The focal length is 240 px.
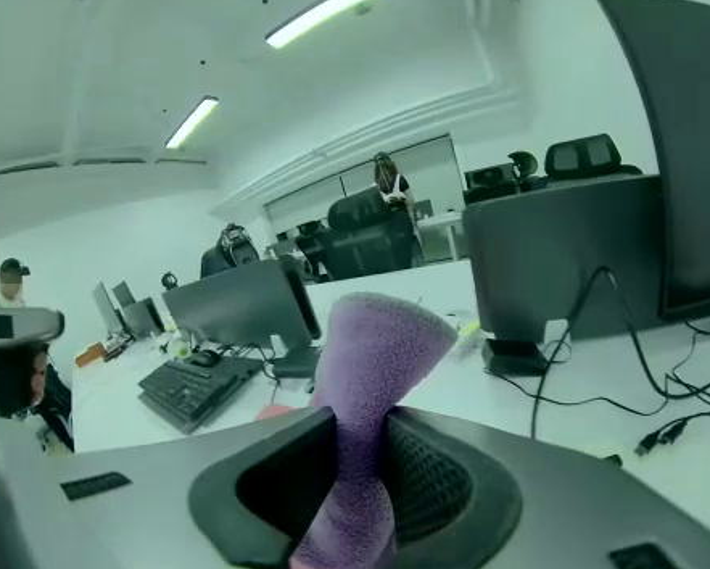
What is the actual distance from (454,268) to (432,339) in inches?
34.12

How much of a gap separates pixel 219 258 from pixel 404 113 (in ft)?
8.06

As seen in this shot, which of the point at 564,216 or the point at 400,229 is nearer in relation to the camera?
the point at 564,216

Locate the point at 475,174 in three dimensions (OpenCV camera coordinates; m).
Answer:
(1.154, -1.056, 2.076)

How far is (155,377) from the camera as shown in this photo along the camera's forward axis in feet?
1.94

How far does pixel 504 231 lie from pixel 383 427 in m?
0.32

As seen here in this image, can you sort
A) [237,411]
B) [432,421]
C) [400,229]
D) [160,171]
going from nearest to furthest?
[432,421] < [237,411] < [400,229] < [160,171]

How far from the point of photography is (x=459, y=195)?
10.061 ft

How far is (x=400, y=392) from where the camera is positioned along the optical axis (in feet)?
0.30

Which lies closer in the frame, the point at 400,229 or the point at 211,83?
the point at 400,229

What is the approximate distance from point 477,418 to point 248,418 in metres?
0.40

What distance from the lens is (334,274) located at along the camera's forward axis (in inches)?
54.14

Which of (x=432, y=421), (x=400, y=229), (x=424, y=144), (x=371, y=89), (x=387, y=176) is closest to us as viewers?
(x=432, y=421)

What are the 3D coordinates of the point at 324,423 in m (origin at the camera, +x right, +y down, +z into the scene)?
(-0.012, 0.052, 0.083)

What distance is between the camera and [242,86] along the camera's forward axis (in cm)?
267.8

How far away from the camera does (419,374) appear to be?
9.6 centimetres

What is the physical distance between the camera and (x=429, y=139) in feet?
9.72

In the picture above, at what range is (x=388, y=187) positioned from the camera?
2284 mm

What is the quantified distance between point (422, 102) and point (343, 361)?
118.19 inches

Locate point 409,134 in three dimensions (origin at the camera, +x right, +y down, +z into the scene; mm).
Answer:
(714, -1982, 2879)

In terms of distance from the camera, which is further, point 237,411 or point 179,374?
point 179,374

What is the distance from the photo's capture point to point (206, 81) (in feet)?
7.71

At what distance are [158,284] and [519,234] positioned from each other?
4559mm
